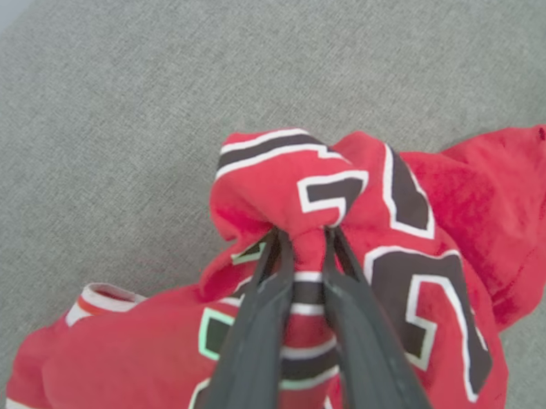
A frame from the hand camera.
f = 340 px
What's the spatial distance between the surface at (406, 27) and the surface at (39, 321)? (in cm) Number only.
27.3
What's the distance to the surface at (180, 235) from the camera position? (in cm) Number only.
19.3
Under 37 cm from the camera, the surface at (487, 25)? (Y/N)
Y
Guess how far the surface at (39, 321) is from the lens. (in cm) Number only.
19.2
Can you tell how far the surface at (406, 27) is from the camera? (in cm) Number only.
20.6
What distance is there between the surface at (112, 6) and the surface at (180, 235)? (in cm) Number only.
15.8
Camera-to-surface at (218, 127) range? (in cm) Number only.
20.0
